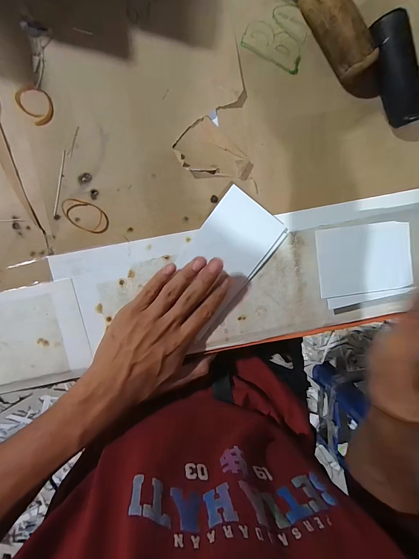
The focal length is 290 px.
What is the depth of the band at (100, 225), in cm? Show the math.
Edges: (61, 206), (109, 225)
Actual size: about 5.5 cm
Size in the image = sqrt((109 - 61)^2 + (225 - 206)^2) = 52 px
Distance from the camera = focal length * actual size / size in the image = 290 * 5.5 / 52 = 30.7 cm
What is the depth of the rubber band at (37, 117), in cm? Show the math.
Edges: (19, 88), (50, 121)
Actual size: about 4.5 cm
Size in the image = sqrt((50 - 19)^2 + (121 - 88)^2) = 45 px
Distance from the camera = focal length * actual size / size in the image = 290 * 4.5 / 45 = 29.0 cm
